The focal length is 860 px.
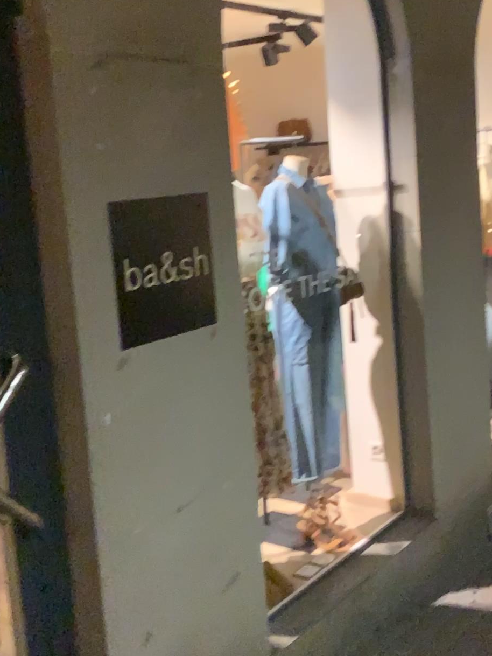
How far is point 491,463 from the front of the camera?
4566mm

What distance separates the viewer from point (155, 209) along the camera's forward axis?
7.90 feet

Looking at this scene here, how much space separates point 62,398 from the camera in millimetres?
2245

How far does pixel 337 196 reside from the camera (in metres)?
3.84

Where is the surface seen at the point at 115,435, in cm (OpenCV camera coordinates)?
(-35, 29, 234)

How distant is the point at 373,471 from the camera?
401 cm

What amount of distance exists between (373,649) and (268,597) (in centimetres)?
43

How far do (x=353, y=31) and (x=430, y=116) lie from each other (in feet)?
1.67

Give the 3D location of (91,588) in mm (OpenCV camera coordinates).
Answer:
(-407, 682, 2328)

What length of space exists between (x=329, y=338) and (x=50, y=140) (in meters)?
1.75

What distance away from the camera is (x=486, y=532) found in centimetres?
442

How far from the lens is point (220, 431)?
8.85 ft

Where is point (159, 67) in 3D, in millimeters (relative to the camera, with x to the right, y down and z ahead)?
(-245, -737, 2388)

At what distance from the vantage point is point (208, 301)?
8.59 ft

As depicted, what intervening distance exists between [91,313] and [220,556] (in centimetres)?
95

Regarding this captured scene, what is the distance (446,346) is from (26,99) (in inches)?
95.8

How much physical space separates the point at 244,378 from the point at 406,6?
1.78 meters

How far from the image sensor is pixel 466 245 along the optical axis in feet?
13.1
